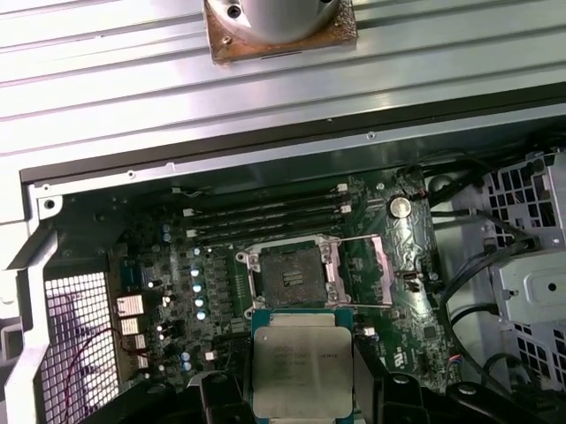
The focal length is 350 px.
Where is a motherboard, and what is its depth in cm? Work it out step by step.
Position in the image: (209, 258)
Edges: (116, 304), (439, 278)
Size in the image = sqrt((439 - 116)^2 + (304 - 278)^2) = 324 px
Physical size ≈ 30.1 cm
Distance = focal length * physical size / size in the image = 350 * 30.1 / 324 = 32.5 cm
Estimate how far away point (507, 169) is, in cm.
31.4
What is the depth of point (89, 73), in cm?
38.0
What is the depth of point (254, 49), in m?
0.367
